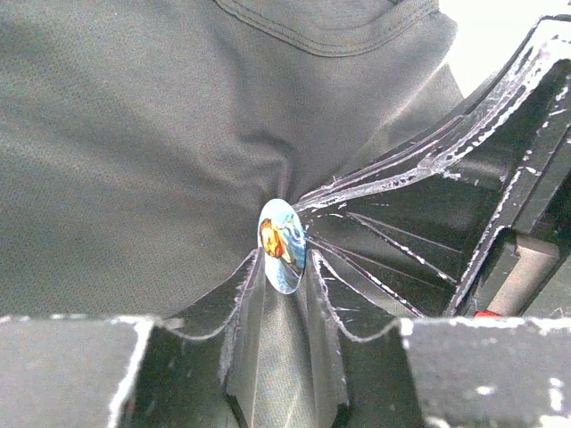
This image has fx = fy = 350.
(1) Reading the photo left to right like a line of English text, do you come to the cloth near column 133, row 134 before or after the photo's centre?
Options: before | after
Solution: before
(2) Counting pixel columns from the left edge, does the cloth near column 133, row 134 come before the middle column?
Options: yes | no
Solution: yes
